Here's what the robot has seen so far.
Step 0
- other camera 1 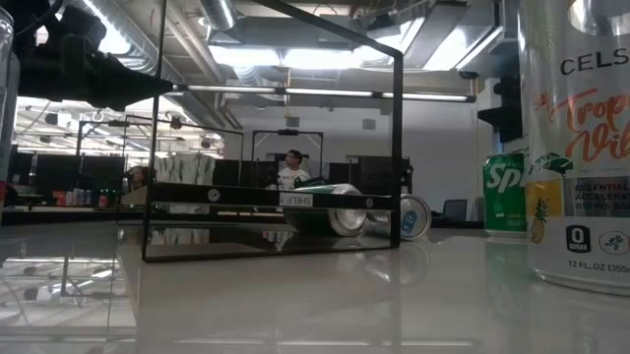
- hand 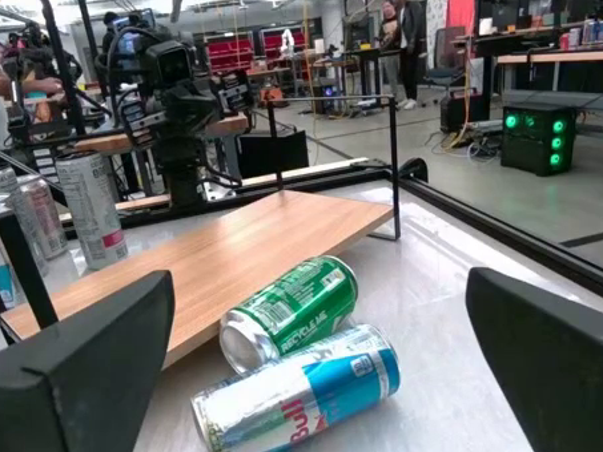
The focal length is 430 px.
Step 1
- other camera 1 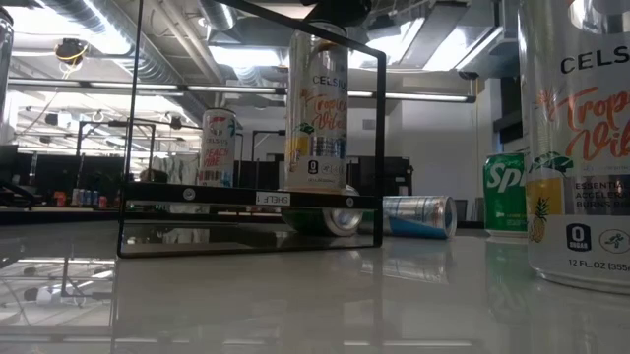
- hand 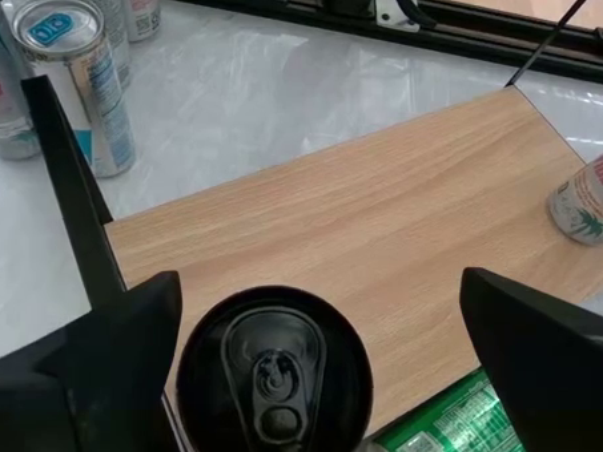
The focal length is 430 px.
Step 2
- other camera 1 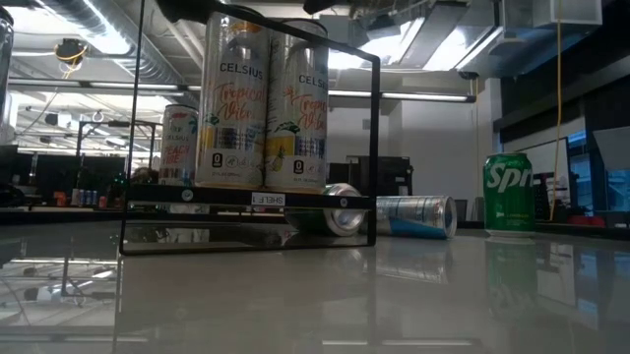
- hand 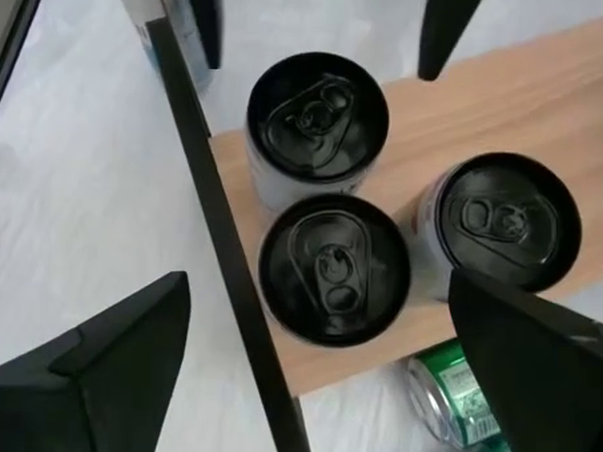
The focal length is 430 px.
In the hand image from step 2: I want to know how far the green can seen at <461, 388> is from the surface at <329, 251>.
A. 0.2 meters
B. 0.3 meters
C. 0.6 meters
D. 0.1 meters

A

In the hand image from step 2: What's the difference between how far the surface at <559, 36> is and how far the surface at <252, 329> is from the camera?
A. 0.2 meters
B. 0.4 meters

A

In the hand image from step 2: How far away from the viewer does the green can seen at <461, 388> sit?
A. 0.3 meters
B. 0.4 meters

A

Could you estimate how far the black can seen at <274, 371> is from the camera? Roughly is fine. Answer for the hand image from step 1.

0.1 meters

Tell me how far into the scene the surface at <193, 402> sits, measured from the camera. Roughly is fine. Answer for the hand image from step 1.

0.1 meters

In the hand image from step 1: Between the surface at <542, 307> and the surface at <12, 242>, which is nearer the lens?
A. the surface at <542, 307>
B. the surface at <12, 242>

A

